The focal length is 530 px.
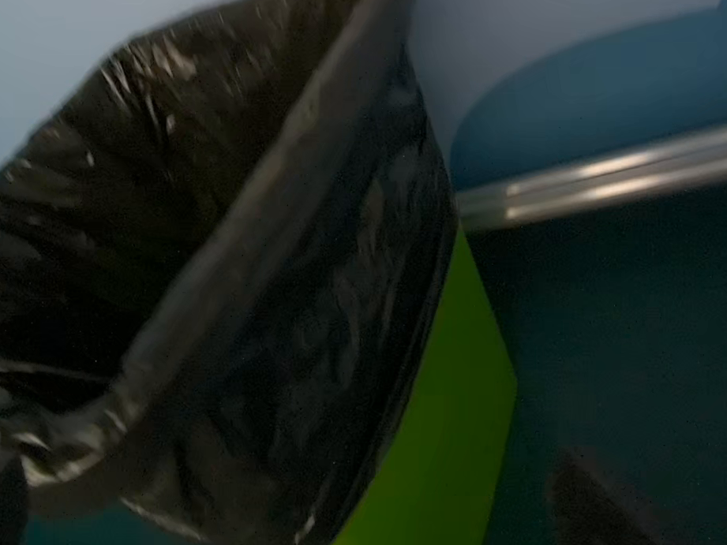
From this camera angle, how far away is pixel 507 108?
1.732 feet

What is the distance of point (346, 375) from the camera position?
0.256 m

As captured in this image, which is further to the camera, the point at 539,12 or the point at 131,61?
the point at 539,12

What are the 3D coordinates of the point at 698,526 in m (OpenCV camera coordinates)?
(0.221, 0.156, 0.442)

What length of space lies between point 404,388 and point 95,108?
31.4 cm

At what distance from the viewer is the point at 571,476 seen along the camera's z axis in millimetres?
106

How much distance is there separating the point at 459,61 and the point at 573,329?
0.257m

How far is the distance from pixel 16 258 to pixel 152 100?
17.0 centimetres

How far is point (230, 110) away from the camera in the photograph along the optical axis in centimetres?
41.9

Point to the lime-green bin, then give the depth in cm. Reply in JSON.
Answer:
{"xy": [435, 475], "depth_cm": 38.6}

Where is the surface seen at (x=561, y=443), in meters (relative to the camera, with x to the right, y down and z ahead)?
(0.156, 0.126, 0.501)

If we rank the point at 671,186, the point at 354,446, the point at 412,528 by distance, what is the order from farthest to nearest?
the point at 671,186
the point at 412,528
the point at 354,446

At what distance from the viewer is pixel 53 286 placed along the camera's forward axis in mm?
379

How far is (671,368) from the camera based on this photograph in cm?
50.4

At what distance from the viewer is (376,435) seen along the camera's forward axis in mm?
300

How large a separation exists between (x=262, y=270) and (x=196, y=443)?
64 millimetres

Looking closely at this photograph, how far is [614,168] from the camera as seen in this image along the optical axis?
527 mm
